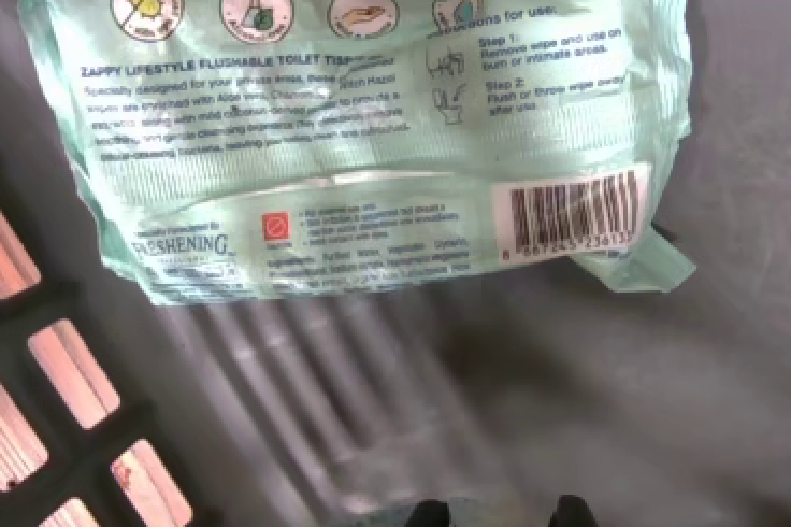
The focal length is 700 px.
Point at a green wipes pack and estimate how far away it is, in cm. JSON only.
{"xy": [366, 95], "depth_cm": 13.0}
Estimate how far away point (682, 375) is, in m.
0.165
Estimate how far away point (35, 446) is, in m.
0.152
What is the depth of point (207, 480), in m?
0.189
